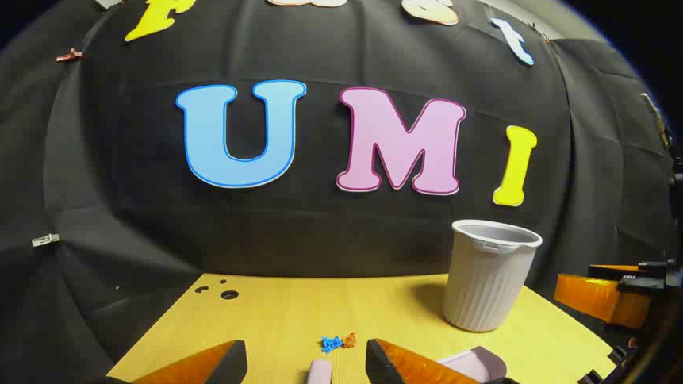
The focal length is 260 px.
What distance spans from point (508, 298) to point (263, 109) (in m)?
0.73

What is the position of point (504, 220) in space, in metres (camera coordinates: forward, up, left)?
(0.720, -0.080, -0.551)

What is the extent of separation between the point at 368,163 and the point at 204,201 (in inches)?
17.42

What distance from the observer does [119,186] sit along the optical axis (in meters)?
0.52

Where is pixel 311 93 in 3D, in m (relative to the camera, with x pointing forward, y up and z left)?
(0.580, 0.278, 0.065)

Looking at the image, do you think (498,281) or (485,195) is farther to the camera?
(485,195)

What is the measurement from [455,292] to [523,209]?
1.571 ft

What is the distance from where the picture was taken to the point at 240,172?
0.59 metres

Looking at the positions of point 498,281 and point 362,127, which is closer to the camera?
point 498,281

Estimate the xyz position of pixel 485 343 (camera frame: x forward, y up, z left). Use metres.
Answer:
(0.391, -0.347, -0.331)

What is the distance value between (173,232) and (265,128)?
0.42m

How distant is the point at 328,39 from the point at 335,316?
0.78 m

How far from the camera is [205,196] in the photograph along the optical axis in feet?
1.95

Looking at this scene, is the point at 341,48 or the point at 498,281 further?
the point at 341,48

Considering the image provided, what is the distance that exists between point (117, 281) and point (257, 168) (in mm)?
578

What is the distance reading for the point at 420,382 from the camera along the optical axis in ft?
0.27

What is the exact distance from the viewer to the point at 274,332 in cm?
44.0

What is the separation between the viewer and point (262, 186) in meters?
0.62

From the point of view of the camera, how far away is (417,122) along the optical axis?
632 mm

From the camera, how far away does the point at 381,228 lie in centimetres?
70.2

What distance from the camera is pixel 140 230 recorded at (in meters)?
0.56
